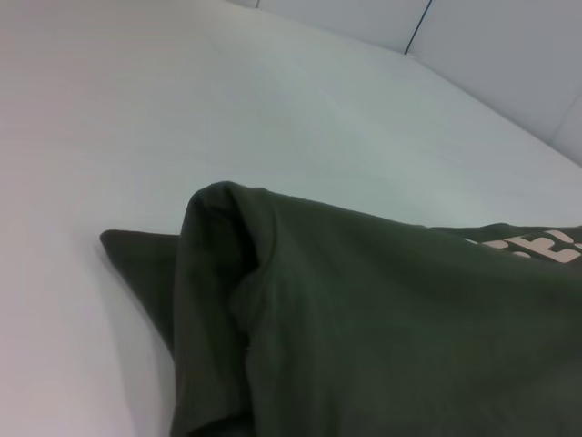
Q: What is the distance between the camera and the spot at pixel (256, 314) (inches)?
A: 8.3
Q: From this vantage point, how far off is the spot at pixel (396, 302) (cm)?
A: 26.9
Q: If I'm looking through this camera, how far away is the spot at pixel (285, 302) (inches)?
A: 8.2
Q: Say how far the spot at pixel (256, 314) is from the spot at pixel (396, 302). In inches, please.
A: 3.5
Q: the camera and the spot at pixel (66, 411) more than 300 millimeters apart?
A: No
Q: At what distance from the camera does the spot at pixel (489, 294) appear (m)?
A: 0.313
